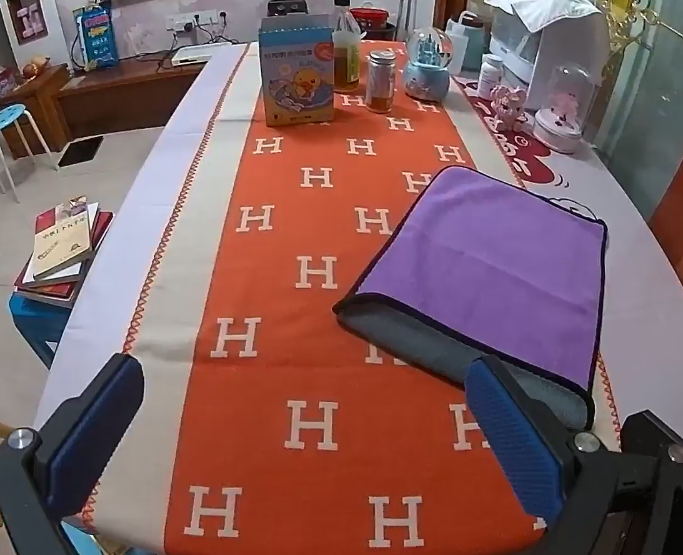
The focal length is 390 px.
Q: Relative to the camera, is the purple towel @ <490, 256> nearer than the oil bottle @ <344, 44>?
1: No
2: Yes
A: 2: Yes
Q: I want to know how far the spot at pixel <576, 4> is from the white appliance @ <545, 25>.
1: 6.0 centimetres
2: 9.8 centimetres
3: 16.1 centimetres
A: 2: 9.8 centimetres
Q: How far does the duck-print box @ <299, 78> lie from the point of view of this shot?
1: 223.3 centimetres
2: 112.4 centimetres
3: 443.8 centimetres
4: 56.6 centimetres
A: 4: 56.6 centimetres
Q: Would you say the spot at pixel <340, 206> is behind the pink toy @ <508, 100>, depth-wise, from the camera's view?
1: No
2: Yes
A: 1: No
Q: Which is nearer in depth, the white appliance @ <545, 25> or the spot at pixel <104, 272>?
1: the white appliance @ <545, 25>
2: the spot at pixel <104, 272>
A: 2: the spot at pixel <104, 272>
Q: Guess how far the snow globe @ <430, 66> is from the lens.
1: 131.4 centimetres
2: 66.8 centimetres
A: 2: 66.8 centimetres
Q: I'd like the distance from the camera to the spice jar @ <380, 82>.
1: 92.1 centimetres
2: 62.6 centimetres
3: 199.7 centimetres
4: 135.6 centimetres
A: 2: 62.6 centimetres
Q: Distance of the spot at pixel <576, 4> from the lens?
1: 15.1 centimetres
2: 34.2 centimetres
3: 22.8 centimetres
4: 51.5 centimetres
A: 4: 51.5 centimetres
